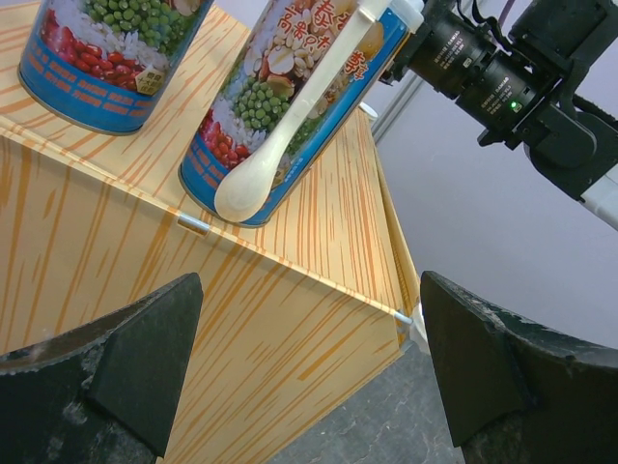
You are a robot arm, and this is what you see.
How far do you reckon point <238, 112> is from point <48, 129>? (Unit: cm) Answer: Approximately 9.0 cm
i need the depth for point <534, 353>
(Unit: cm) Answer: Approximately 6.9 cm
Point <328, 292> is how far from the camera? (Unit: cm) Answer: Approximately 21.0 cm
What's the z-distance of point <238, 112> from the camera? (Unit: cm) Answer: Approximately 18.7 cm
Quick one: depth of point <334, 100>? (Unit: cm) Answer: Approximately 18.0 cm
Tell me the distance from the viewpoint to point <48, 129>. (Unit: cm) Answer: Approximately 17.7 cm
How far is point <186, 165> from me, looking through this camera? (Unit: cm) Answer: Approximately 21.2 cm
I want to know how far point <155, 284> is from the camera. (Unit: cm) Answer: Approximately 20.9 cm
